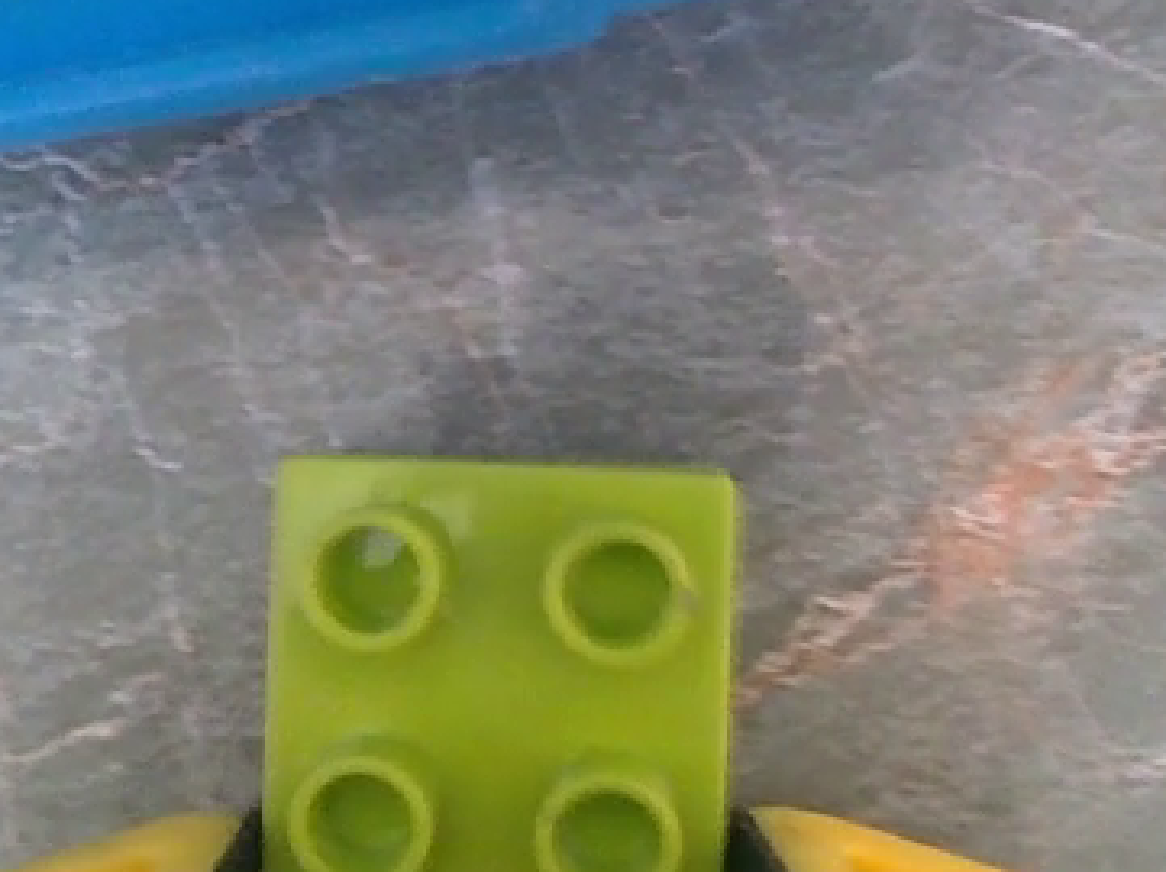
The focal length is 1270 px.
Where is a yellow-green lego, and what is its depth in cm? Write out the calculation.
Position in the image: (492, 809)
Opposite edges: (262, 815), (723, 830)
Span in the image = sqrt((723 - 262)^2 + (830 - 815)^2) = 461 px
Real span: about 3.1 cm
Distance from the camera = focal length * real span / span in the image = 1270 * 3.1 / 461 = 8.5 cm
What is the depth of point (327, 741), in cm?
8.5
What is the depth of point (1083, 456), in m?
0.092
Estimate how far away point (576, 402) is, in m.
0.095
